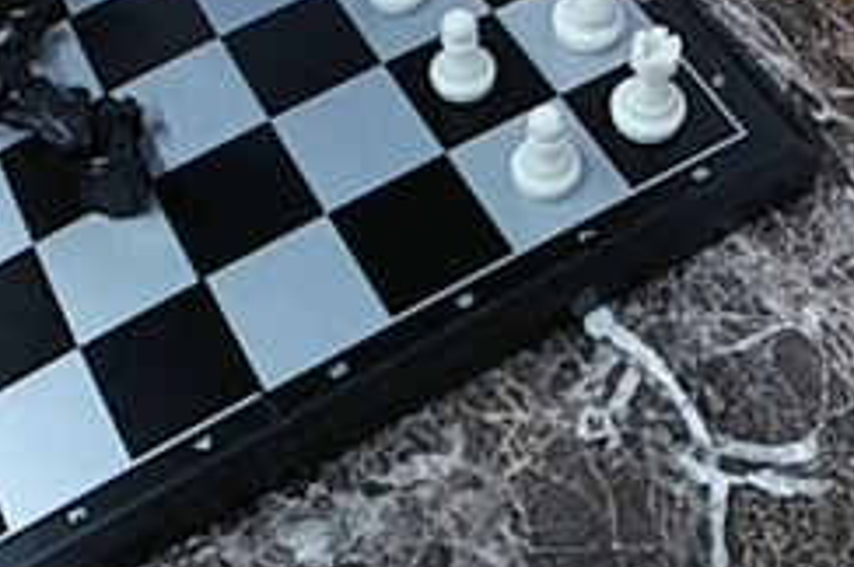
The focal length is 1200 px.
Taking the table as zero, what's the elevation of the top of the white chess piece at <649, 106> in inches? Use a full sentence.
Measured up from the table, the highest point of the white chess piece at <649, 106> is at 1.7 inches.
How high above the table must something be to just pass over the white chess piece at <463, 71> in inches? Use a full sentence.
The top of the white chess piece at <463, 71> is 1.5 inches above the table.
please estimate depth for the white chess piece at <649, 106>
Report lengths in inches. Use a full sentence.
By my estimate, the white chess piece at <649, 106> is 10.9 inches from the camera.
